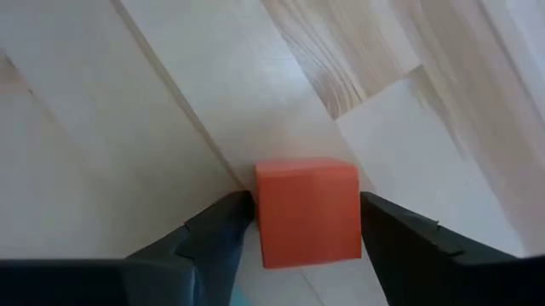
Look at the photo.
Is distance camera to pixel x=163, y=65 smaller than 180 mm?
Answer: yes
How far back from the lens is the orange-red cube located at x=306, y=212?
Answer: 84 mm
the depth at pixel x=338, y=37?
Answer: 108 mm
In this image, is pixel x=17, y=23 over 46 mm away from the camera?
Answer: yes
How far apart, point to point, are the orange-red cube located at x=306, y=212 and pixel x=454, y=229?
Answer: 76 mm
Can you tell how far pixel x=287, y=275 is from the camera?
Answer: 113 mm
